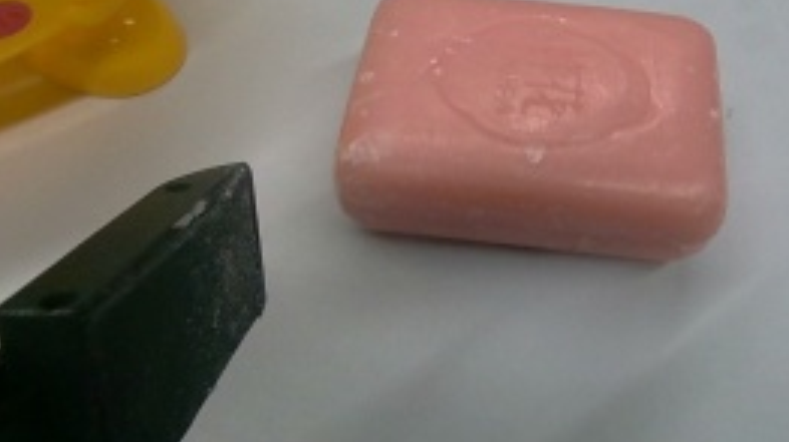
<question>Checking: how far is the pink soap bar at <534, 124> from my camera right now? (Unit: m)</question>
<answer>0.126 m</answer>
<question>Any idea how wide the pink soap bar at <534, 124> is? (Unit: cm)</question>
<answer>7.2 cm</answer>
